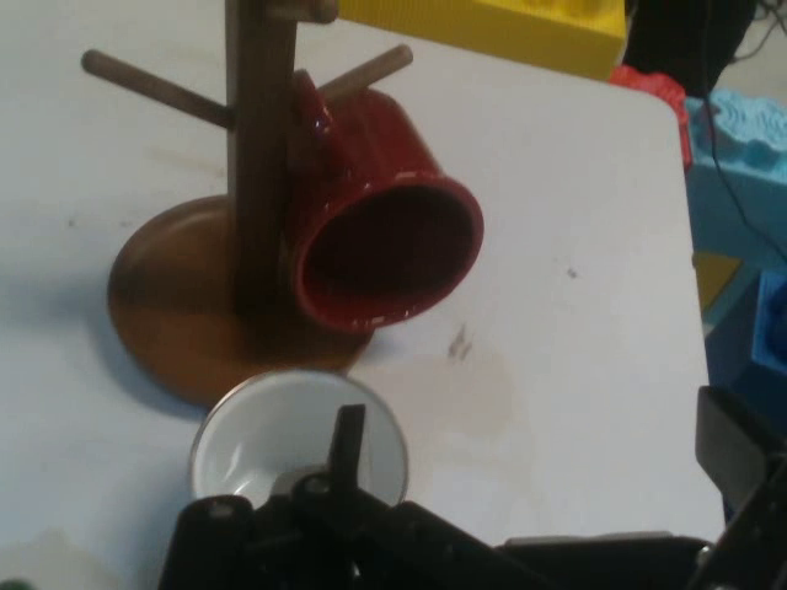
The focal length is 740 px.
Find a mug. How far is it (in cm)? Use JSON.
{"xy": [384, 232], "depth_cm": 40.9}
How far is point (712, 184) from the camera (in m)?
1.036
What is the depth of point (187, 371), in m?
0.377
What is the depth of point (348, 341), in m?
0.405
